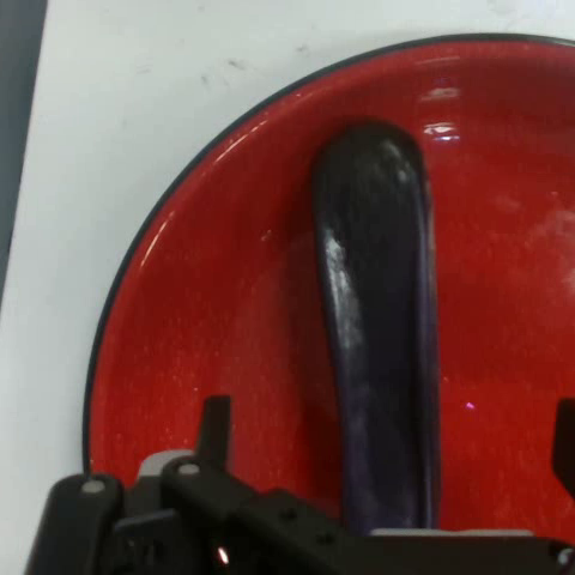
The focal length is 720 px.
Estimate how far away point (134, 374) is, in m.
0.24
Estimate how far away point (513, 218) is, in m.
0.24
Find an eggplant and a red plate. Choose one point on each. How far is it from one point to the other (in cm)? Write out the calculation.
Eggplant: at (376, 300), depth ≈ 21.5 cm
Red plate: at (197, 349), depth ≈ 24.9 cm
Offset in the image plane ≈ 5.9 cm
Depth offset = 24.9 − 21.5 = 3.4 cm
Total distance = √(offset in the image plane² + depth offset²) = √(5.9² + 3.4²) = 6.8 cm
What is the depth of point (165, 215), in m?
0.23
